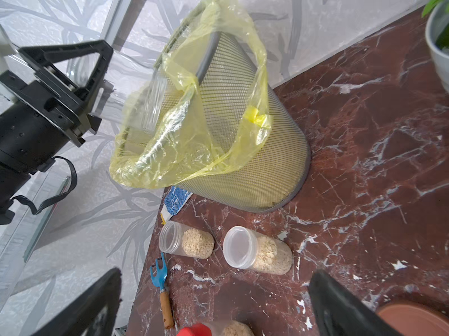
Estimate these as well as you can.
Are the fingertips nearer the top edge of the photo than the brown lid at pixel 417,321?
yes

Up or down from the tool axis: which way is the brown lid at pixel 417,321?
down

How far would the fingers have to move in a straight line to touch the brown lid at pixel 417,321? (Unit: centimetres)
27.5cm

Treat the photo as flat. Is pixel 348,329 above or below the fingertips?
below

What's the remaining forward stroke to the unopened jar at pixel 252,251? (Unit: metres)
0.125m

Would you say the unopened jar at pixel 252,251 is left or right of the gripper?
right

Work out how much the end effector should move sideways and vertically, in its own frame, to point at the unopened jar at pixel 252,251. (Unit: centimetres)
5.2cm right and 12.4cm down

